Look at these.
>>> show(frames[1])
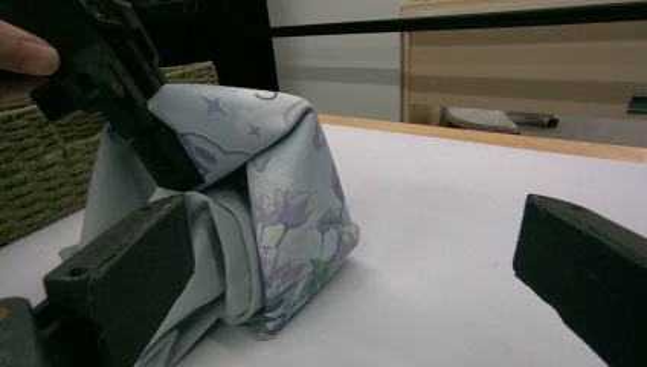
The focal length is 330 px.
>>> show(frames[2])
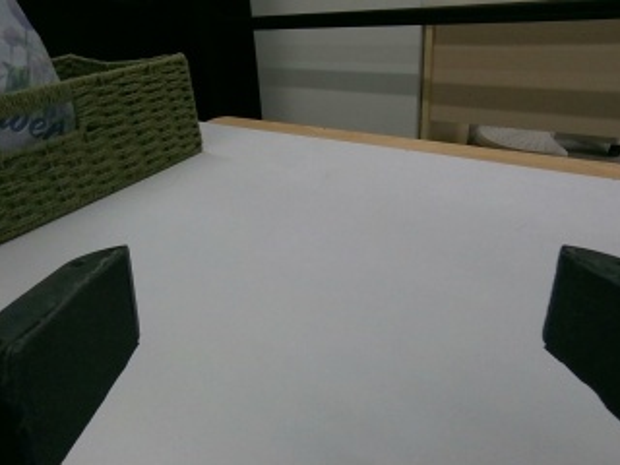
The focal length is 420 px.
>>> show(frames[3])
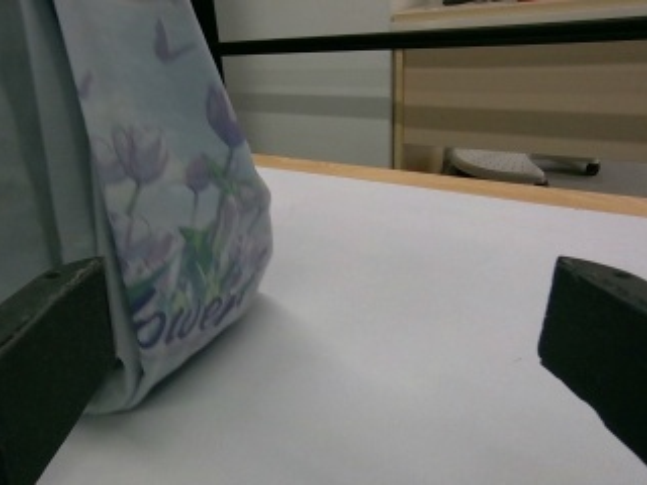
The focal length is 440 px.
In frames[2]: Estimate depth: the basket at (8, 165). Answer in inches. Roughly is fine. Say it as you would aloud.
fourteen inches
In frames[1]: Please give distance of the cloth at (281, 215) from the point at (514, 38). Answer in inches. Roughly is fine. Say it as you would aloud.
fifty-eight inches
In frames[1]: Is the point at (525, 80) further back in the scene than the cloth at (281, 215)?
yes
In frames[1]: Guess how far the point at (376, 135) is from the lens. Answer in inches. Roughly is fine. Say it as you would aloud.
nineteen inches
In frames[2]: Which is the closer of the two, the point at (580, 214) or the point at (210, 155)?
the point at (580, 214)
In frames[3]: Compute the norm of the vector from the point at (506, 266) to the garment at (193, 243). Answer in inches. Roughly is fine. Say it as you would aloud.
nine inches
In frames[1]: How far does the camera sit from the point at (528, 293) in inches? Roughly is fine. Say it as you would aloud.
nine inches
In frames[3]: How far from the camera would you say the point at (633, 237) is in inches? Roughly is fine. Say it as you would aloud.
fourteen inches
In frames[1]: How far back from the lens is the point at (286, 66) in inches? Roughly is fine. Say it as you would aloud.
seventy-one inches
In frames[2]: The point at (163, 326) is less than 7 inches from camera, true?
no
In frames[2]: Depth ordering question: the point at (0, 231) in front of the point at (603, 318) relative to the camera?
no
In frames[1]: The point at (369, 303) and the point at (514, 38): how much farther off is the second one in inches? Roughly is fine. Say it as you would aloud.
forty-two inches
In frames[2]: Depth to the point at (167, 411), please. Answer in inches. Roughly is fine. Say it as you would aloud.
eight inches
